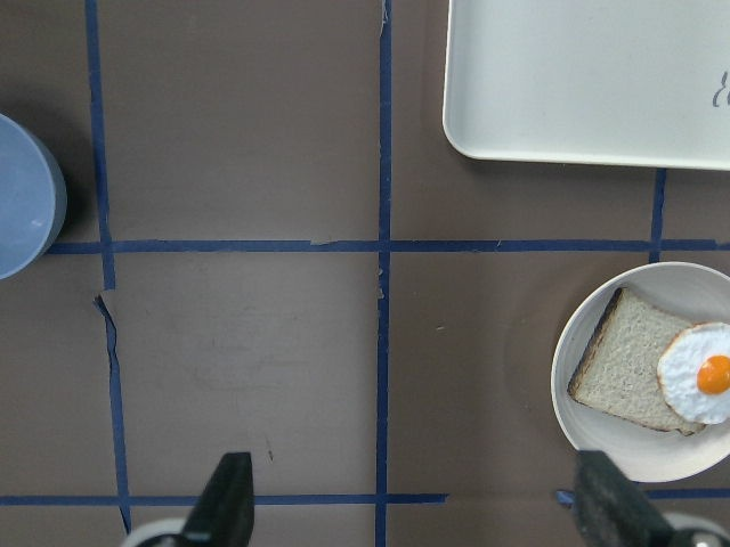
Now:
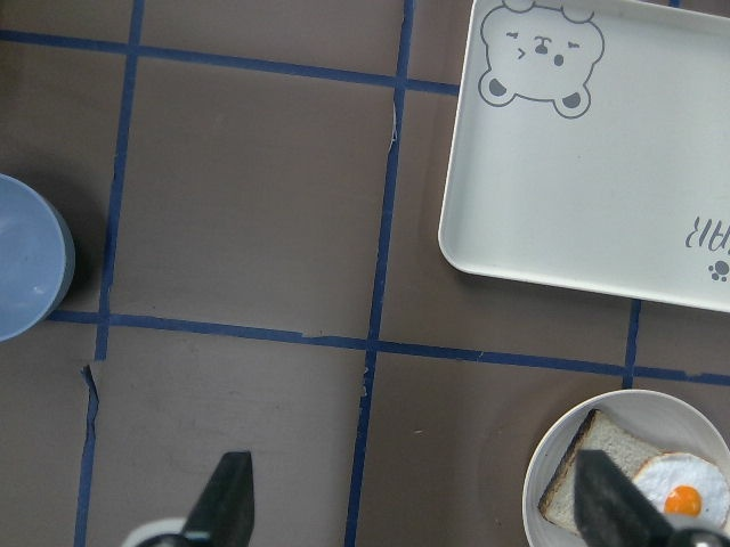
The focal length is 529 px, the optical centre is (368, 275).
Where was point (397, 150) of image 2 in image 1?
[389, 33]
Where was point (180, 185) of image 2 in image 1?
[162, 97]
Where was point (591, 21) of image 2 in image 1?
out of view
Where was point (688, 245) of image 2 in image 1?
[715, 104]
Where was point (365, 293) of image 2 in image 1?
[371, 192]
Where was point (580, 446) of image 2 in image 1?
[606, 327]
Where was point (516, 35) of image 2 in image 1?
out of view
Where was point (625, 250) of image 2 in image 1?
[647, 115]
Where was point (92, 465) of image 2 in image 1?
[121, 392]
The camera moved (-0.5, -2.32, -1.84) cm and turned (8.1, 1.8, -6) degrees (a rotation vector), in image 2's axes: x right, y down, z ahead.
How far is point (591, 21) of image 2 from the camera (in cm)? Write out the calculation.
Match in image 1: out of view, so can't triangulate
Depth ≈ 48.6 cm
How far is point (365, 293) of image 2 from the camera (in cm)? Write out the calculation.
Match in image 1: (371, 192)
Lens distortion: small
Corrected for the turn = (371, 192) rotated by (-8.1, -1.8, 6) degrees = (359, 267)
Parallax in y = 267 − 293 = -26 px
Pixels from centre = 267 − 275 = -8 px
Depth = (focal length × move down − pixels from centre × move ahead) ÷ parallax = (529 × (-2.32) − (-8) × (-1.84)) ÷ (-26) = (-1227.28 − 14.72) ÷ (-26) = -1242 ÷ (-26) = 47.8 cm
